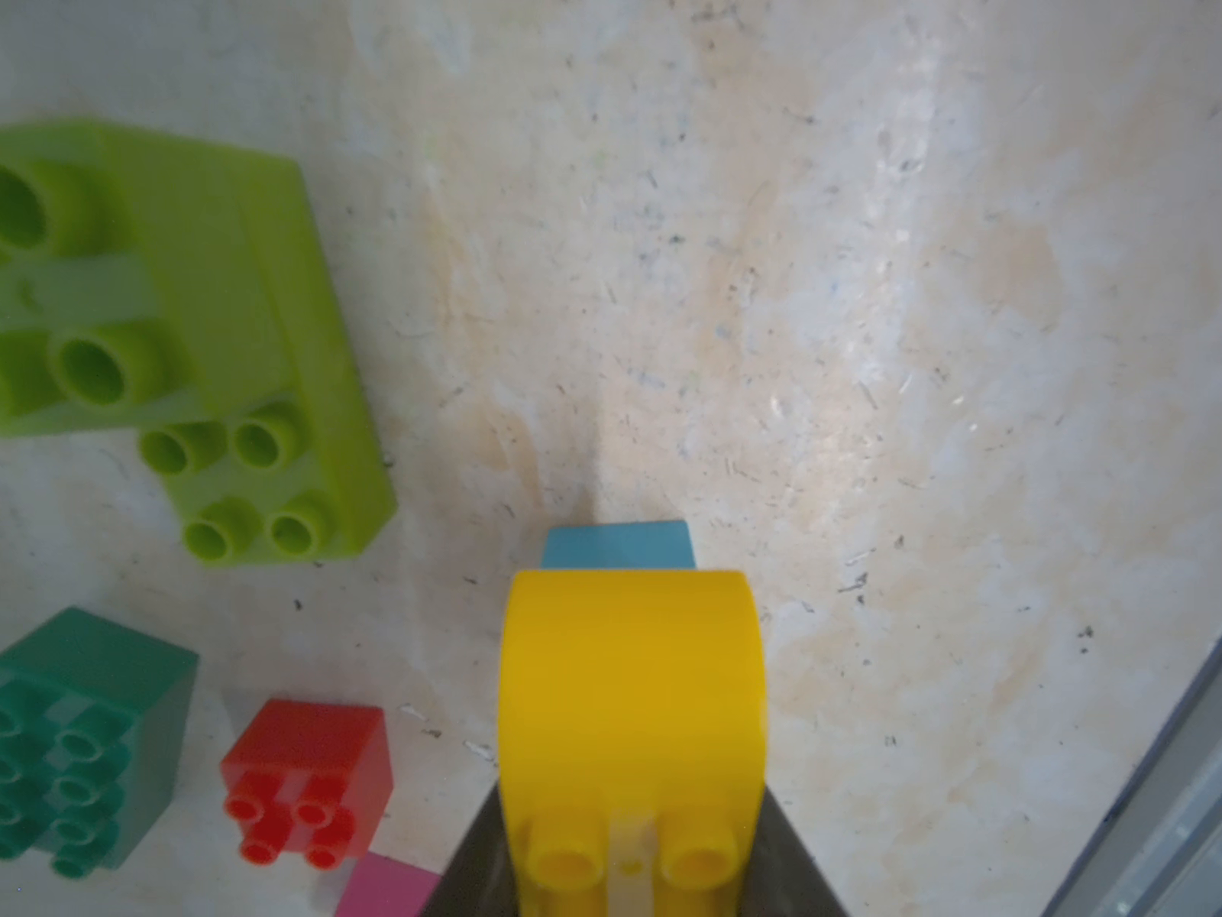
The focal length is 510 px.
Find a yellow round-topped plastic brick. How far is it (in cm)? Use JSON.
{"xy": [630, 667], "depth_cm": 6.5}
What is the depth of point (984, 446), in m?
0.109
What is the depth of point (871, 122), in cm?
8.5
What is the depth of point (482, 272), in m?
0.094
